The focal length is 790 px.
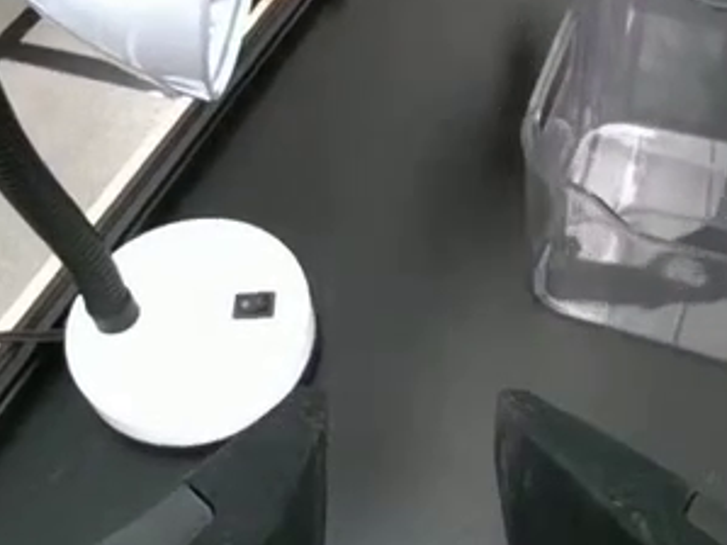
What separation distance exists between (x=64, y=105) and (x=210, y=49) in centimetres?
216.1

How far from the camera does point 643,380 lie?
0.399 meters

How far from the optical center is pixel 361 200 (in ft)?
1.629

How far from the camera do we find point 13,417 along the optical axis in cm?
42.5

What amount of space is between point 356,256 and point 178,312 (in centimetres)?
11.3

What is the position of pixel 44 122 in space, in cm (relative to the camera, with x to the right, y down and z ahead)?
(-86.4, -40.4, 211.4)

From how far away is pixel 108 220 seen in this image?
1.606ft

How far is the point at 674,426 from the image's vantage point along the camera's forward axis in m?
0.382

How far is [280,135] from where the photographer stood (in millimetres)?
542

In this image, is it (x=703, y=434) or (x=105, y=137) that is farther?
(x=105, y=137)

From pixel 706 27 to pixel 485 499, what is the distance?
28.7 centimetres

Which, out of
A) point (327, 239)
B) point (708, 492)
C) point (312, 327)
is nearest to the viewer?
point (708, 492)

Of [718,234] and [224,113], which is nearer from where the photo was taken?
[718,234]

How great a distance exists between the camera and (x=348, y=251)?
0.472 meters

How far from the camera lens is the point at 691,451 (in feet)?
1.227

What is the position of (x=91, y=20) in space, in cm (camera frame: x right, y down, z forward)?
(-6.2, -5.7, 17.9)

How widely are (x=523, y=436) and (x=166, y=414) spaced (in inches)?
12.67

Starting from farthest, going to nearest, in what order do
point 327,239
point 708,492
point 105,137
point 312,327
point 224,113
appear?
point 105,137 → point 224,113 → point 327,239 → point 312,327 → point 708,492

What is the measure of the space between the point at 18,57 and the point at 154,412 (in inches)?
89.17

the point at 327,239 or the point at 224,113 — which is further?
the point at 224,113

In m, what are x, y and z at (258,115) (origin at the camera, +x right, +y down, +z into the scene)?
(-0.074, -0.110, 0.556)

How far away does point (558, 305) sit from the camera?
1.403 ft

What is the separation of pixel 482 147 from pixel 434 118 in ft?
0.141
